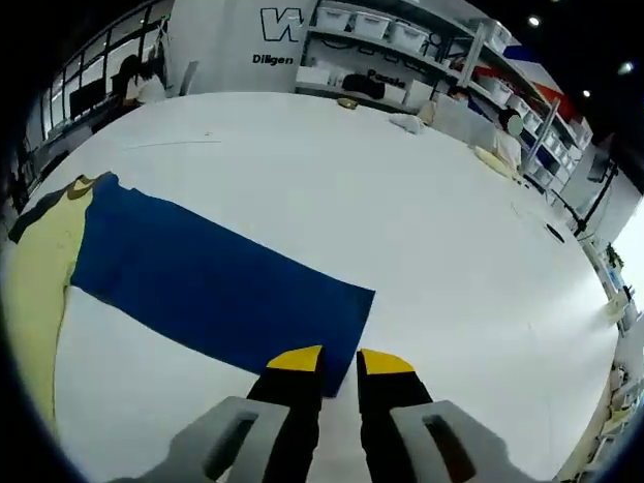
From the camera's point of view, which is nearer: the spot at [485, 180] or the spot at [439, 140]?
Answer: the spot at [485, 180]
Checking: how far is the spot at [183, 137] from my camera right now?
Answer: 336 mm
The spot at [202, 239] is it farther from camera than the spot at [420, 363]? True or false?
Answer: true
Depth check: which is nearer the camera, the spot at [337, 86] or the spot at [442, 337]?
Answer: the spot at [442, 337]
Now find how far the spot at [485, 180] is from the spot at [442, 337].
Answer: 573 mm
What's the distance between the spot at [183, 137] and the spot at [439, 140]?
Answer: 825 mm
